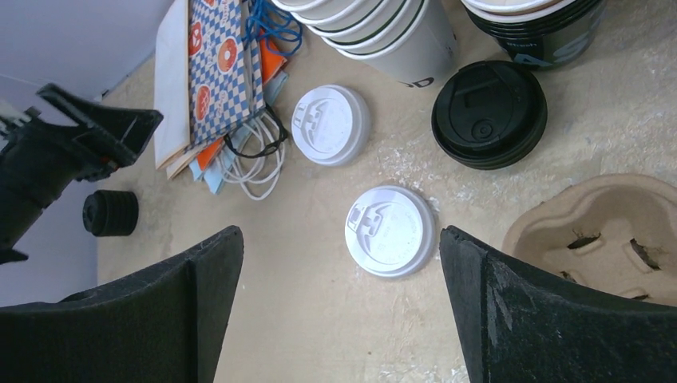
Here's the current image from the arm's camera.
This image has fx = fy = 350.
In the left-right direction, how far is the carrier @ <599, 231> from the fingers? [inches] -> right 6.8
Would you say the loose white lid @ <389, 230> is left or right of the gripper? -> right
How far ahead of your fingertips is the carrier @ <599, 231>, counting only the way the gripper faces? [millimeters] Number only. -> 44
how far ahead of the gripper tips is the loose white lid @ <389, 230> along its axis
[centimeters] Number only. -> 10.0
